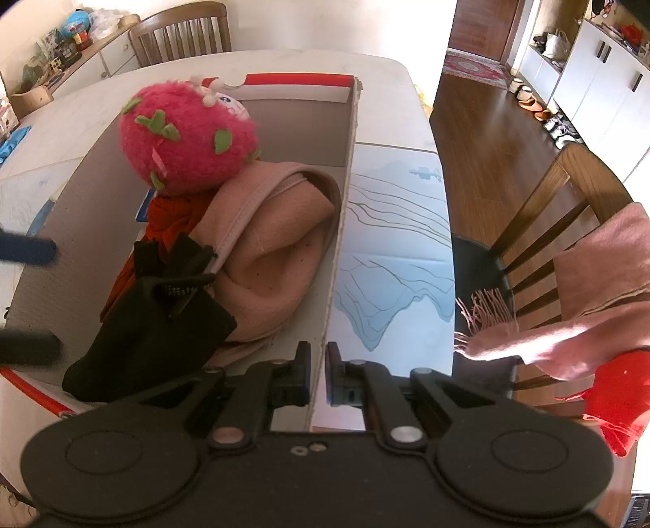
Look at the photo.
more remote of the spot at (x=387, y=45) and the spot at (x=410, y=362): the spot at (x=387, y=45)
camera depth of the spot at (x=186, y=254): 0.190 meters
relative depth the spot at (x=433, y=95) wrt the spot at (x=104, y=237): 0.904 meters
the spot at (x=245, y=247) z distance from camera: 0.187 meters
